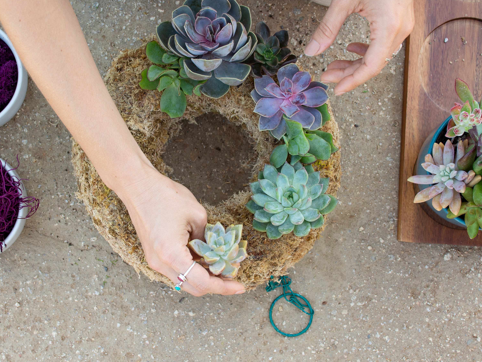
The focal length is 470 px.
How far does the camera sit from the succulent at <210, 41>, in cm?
~41.7 cm.

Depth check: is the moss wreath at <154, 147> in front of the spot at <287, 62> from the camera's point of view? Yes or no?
No.

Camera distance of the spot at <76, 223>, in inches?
~24.6 in.

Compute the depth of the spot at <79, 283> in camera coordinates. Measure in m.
~0.625 m.

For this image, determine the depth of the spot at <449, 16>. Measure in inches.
~22.6 in.

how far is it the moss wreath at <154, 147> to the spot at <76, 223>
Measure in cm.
~19.1 cm.

